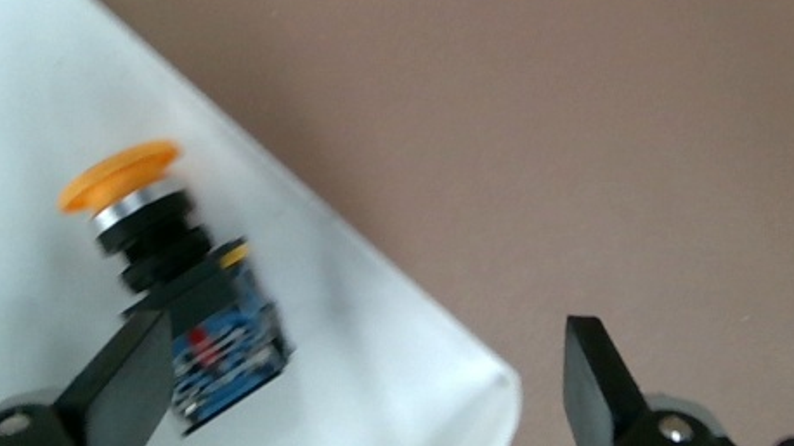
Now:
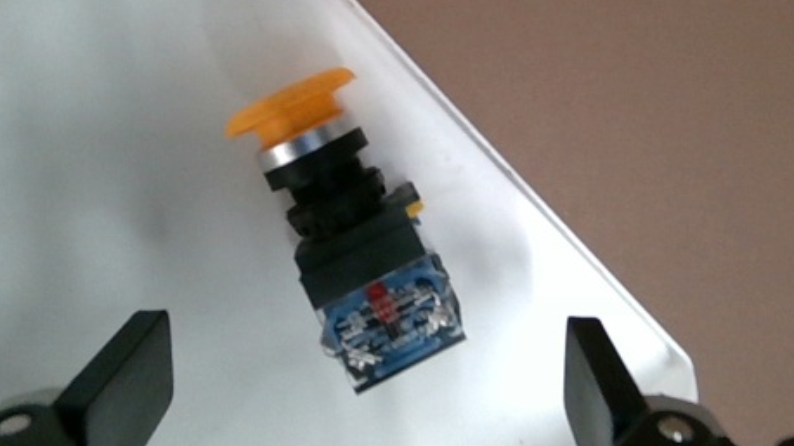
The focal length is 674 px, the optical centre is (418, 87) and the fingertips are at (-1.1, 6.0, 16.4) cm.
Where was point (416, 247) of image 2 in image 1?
[229, 292]
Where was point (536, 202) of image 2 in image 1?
[363, 243]
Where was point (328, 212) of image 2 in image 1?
[149, 268]
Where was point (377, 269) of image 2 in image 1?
[193, 316]
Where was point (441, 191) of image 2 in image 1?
[273, 243]
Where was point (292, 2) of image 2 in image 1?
[132, 89]
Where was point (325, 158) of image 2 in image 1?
[144, 219]
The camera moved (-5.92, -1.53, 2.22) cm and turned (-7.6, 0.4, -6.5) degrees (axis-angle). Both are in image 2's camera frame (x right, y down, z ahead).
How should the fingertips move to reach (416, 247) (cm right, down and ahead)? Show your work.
Match in image 1: (229, 292)
Lens distortion: small
With the camera's turn undone = (229, 292) rotated by (7.6, -0.4, 6.5) degrees = (213, 176)
Shift in x = 213 - 416 = -203 px
Pixels from centre = 213 - 418 = -205 px
Depth = (focal length * move right - pixels from centre * move ahead) / shift = (674 * (-5.92) - (-205) * 2.22) / (-203) = (-3990.08 - (-455.1)) / (-203) = -3534.98 / (-203) = 17.4 cm
Right of the camera = (x - centre x) * depth / focal length = (416 - 418) * 17.4 / 674 = -0.1 cm
Down from the camera = (y - centre y) * depth / focal length = (247 - 87) * 17.4 / 674 = 4.1 cm
From the fingertips = (right, down, depth) - fingertips = (-0.1, 4.1, 17.4) - (-1.1, 6.0, 16.4) = (1.0, -1.9, 1.0) cm
Would the fingertips close on that exact spot? maybe
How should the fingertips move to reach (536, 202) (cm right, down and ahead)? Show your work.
Match in image 1: (363, 243)
Lens distortion: small
With the camera's turn undone = (363, 243) rotated by (7.6, -0.4, 6.5) degrees = (347, 144)
Shift in x = 347 - 536 = -189 px
Pixels from centre = 347 - 418 = -71 px
Depth = (focal length * move right - pixels from centre * move ahead) / shift = (674 * (-5.92) - (-71) * 2.22) / (-189) = (-3990.08 - (-157.62)) / (-189) = -3832.46 / (-189) = 20.3 cm
Right of the camera = (x - centre x) * depth / focal length = (536 - 418) * 20.3 / 674 = 3.6 cm
Down from the camera = (y - centre y) * depth / focal length = (202 - 87) * 20.3 / 674 = 3.5 cm
From the fingertips = (right, down, depth) - fingertips = (3.6, 3.5, 20.3) - (-1.1, 6.0, 16.4) = (4.7, -2.5, 3.9) cm
Would the fingertips close on that exact spot? no
